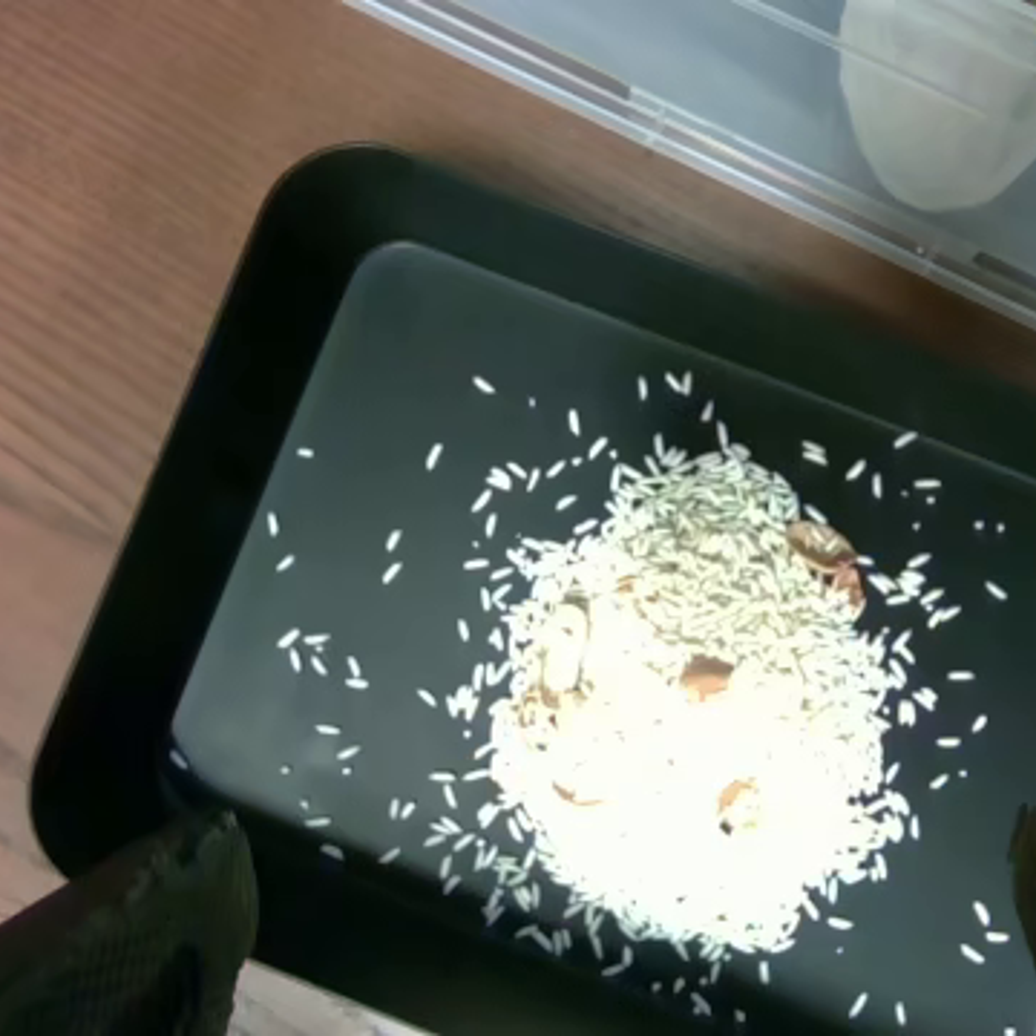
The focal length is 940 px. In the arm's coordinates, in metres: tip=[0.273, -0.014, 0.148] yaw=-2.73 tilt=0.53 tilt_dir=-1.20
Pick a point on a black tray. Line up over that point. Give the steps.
Black tray: pixel (424, 286)
Where the gripper would land: (606, 689)
Error right in the picture ≈ -0.052 m
Error up in the picture ≈ 0.109 m
Picture right, in the arm's axes = (cos(yaw), sin(yaw)) = (cos(-2.73), sin(-2.73)) = (-0.916, -0.400)
Picture up, in the arm's axes = (-sin(yaw), cos(yaw)) = (0.400, -0.916)
Move = error right × picture right + error up × picture up = -0.052 × (-0.916, -0.400) + 0.109 × (0.400, -0.916) = (0.091, -0.079) m
New position = tip + move = (0.273, -0.014) + (0.091, -0.079) = (0.364, -0.093) m
Length of the move = √(0.091² + (-0.079)²) = 0.121 m
Lined up before moving (within 0.02 m)? 0.121 ≥ 0.02, so no
